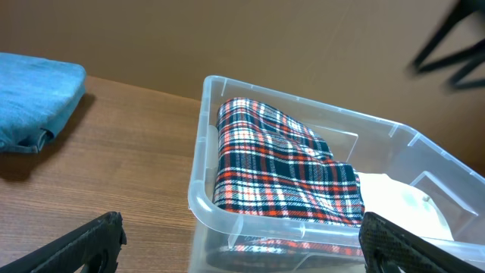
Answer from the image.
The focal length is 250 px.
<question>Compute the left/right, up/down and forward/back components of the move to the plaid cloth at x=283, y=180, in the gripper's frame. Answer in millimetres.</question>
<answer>right: 40, down: 76, forward: 132</answer>
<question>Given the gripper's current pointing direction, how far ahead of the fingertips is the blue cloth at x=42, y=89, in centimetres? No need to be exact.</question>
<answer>29</answer>
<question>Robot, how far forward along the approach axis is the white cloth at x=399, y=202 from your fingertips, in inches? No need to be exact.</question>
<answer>8</answer>
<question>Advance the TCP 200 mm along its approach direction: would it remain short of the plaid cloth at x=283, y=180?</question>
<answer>No</answer>
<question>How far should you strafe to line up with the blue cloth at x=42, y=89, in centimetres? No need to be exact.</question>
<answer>left: 30</answer>
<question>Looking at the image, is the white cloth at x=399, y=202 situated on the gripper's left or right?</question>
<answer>right</answer>
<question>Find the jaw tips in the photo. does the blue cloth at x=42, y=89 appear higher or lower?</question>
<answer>Higher</answer>
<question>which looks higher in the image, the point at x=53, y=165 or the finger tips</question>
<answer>The point at x=53, y=165</answer>
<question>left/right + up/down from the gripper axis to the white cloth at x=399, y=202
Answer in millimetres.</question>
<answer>right: 220, down: 162</answer>
